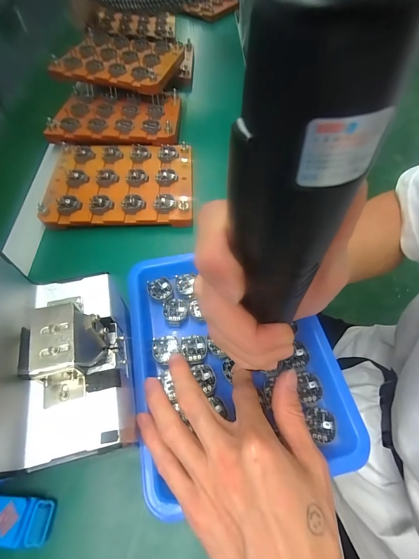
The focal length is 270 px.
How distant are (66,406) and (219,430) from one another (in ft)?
0.313

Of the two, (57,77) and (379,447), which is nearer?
(379,447)

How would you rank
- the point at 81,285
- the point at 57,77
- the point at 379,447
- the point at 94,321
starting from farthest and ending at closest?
1. the point at 57,77
2. the point at 379,447
3. the point at 81,285
4. the point at 94,321

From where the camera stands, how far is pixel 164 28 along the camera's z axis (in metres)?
0.639

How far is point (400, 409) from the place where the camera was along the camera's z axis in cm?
27.4

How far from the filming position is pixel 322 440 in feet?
0.712

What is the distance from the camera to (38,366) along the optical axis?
15.9 cm

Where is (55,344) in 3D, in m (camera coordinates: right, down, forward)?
(-0.093, 0.039, 0.165)

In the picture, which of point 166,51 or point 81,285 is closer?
point 81,285

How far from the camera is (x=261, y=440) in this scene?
0.161m

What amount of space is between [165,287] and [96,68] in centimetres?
42.3

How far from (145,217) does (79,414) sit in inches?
9.26

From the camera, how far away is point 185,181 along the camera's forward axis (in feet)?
1.221

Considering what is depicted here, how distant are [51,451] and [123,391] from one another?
63 millimetres

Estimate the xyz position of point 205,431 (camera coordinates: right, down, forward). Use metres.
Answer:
(-0.002, 0.097, 0.175)

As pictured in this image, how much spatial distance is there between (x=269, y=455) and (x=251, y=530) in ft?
0.125

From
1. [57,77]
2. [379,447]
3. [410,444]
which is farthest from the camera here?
[57,77]

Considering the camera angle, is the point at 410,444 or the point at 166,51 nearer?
the point at 410,444

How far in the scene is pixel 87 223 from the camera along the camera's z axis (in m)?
0.337

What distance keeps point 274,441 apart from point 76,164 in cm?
41.6

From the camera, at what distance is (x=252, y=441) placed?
0.160 metres

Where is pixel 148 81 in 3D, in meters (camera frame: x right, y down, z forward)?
(-0.097, -0.314, 0.435)

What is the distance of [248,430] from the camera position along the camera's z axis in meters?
0.168
